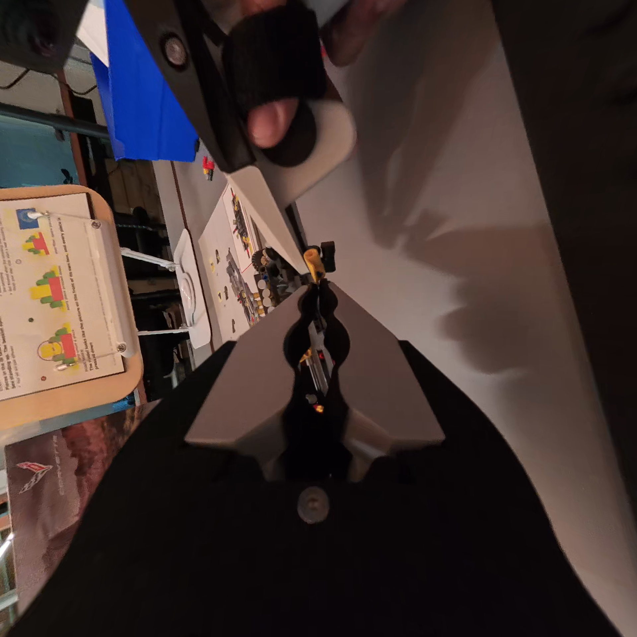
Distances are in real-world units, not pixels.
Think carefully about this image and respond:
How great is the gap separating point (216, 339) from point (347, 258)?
355 mm

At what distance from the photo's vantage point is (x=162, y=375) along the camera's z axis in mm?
1992

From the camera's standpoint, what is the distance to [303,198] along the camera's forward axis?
22.5cm

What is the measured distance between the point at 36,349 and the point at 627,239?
58.8 centimetres

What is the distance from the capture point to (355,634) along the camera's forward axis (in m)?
0.037

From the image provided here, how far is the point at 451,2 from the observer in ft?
0.398

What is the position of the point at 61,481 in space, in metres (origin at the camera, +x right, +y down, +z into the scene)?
(-0.309, 0.196, 0.322)

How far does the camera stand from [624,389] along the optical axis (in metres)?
0.088

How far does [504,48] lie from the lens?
10.4cm

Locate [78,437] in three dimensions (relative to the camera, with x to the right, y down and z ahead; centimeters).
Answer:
(-30.9, 15.3, 34.4)

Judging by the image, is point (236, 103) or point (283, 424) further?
point (236, 103)

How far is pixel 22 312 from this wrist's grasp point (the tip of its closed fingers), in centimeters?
48.4

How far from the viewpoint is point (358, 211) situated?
183 mm

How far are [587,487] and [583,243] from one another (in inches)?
3.95

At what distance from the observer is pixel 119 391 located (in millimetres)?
407

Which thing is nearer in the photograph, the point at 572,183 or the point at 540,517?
the point at 540,517

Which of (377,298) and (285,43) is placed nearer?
(285,43)

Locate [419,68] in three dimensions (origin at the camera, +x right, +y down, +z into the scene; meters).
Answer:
(0.052, -0.128, 0.137)

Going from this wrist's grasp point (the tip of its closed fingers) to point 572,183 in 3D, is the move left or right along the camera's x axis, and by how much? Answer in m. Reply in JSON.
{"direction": "right", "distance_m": 0.085}

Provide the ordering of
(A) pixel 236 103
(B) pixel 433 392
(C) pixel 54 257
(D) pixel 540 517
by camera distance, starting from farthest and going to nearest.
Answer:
1. (C) pixel 54 257
2. (A) pixel 236 103
3. (B) pixel 433 392
4. (D) pixel 540 517

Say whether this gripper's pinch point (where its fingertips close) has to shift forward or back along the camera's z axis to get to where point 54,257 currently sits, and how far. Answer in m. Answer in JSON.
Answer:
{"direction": "forward", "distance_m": 0.245}

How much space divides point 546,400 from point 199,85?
183 mm

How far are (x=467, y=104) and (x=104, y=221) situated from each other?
0.493m

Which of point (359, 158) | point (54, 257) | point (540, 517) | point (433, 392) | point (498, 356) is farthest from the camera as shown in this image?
point (54, 257)

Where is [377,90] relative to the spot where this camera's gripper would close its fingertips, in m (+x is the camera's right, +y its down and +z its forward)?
(0.035, -0.120, 0.005)

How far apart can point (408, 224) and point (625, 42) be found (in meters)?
0.090

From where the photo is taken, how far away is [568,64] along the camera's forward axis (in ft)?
0.277
